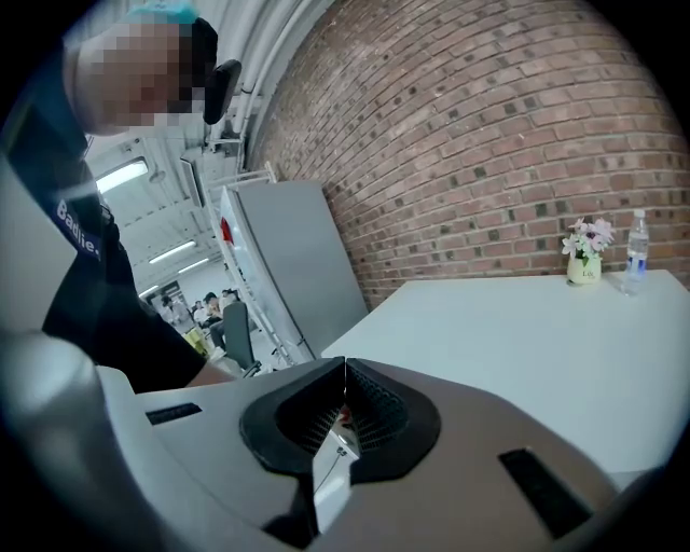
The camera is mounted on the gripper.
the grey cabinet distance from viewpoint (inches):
33
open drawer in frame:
no
